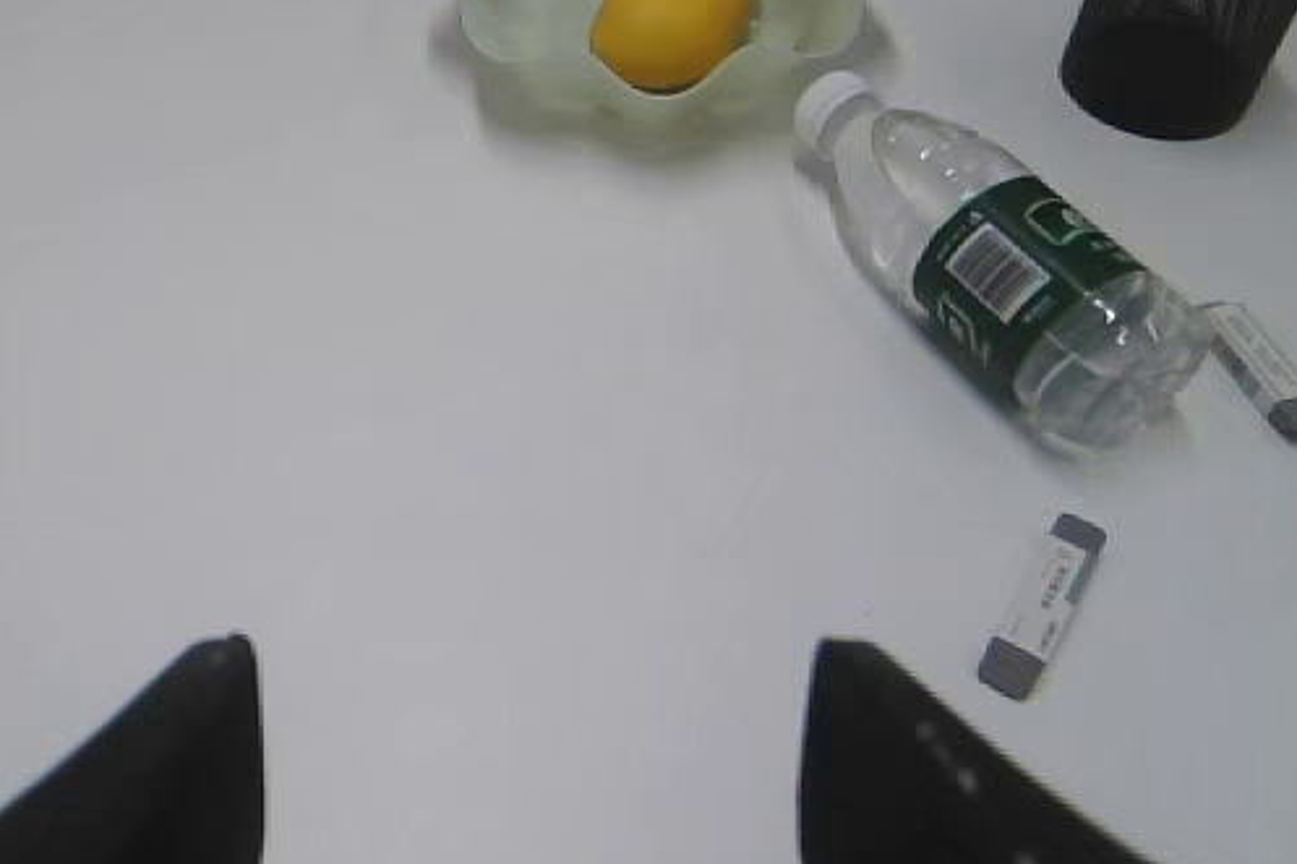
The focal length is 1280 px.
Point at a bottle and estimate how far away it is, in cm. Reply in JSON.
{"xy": [964, 238], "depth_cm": 43.7}
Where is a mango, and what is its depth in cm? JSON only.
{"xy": [674, 14], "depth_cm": 53.8}
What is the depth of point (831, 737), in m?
0.108
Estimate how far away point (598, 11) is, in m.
0.610
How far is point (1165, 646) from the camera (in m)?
0.390
